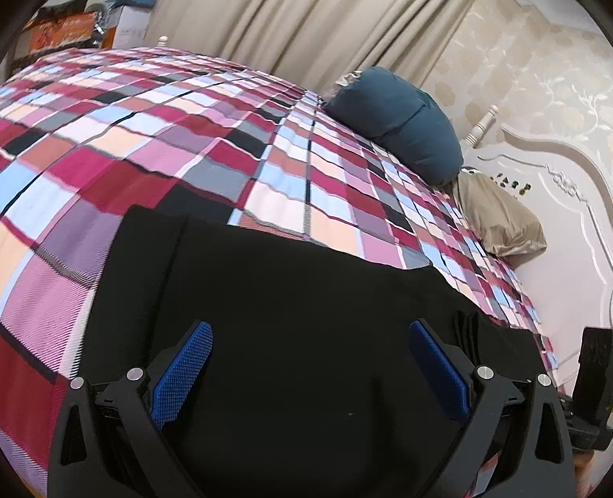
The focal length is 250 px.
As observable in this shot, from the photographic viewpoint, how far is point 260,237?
0.538 feet

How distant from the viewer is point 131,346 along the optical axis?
0.284ft

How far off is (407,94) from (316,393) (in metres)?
0.88

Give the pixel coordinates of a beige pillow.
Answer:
(503, 222)

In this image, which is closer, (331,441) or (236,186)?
(331,441)

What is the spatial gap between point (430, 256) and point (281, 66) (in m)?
1.45

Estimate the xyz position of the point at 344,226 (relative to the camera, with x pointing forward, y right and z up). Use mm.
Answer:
(287, 45, 27)

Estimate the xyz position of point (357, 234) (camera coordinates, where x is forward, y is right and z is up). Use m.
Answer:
(0.288, 0.060, 0.017)

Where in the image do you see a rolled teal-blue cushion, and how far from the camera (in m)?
(403,121), 0.677 m

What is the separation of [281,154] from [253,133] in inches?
2.61

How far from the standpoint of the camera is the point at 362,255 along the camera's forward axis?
26.3 centimetres

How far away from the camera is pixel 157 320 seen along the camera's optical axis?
102 millimetres

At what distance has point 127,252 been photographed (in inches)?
4.18

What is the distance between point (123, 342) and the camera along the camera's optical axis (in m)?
0.09

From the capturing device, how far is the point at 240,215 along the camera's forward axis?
206 mm

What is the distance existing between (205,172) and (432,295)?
0.27 metres

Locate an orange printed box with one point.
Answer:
(61, 30)

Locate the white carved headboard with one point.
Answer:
(566,209)

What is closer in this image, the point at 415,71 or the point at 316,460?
the point at 316,460

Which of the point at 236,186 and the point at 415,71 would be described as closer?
the point at 236,186

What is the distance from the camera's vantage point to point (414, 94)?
0.67 m
